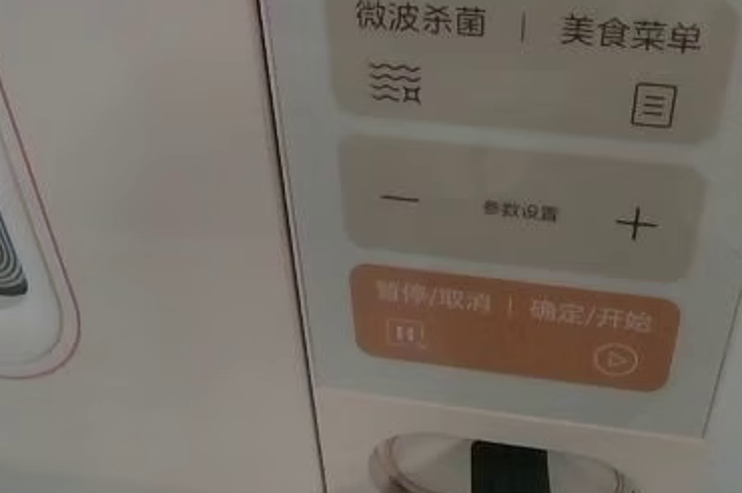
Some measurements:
Q1. Between the button and the orange key, which is at greater depth?
A1. the button

Q2. Compute the real length of the orange key. Report lengths in cm. A rough figure will do.
A2. 6 cm

